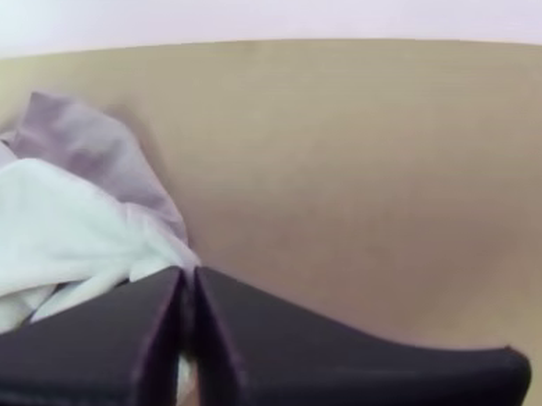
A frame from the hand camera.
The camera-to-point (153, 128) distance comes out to 399 millimeters.
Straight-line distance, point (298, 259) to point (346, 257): 30 millimeters.
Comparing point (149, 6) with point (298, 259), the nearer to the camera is point (298, 259).
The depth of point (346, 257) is 291 millimeters.
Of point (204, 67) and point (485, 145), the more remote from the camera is point (204, 67).
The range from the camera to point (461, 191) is 296 millimeters.
